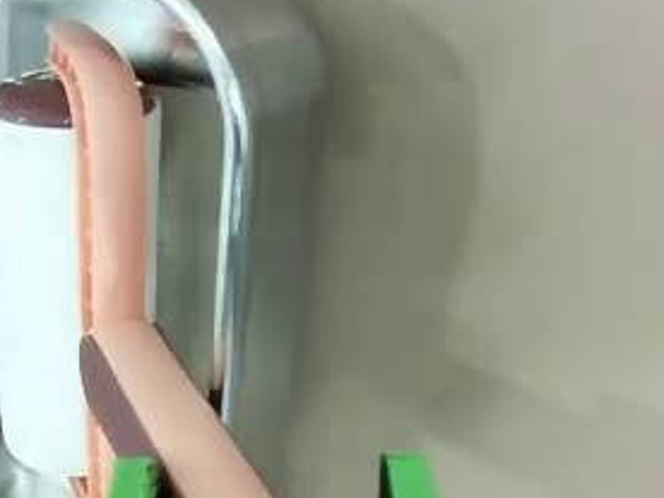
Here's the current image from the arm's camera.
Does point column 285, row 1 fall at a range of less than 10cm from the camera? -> no
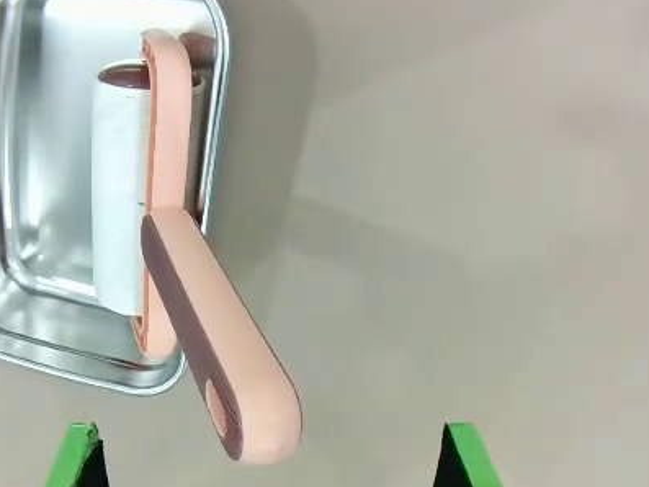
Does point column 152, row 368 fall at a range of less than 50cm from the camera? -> yes
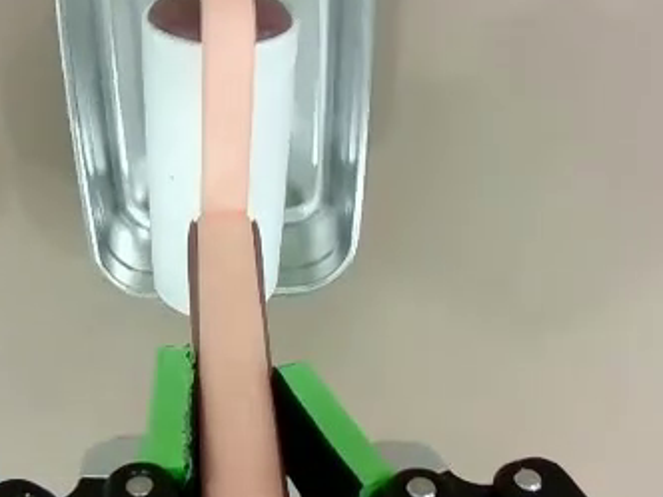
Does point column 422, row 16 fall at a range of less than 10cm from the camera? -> no
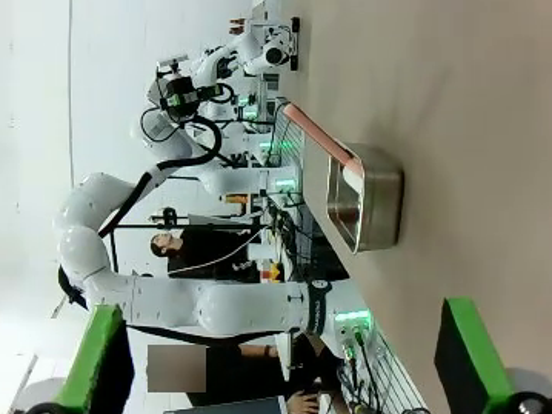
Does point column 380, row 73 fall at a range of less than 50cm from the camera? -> no
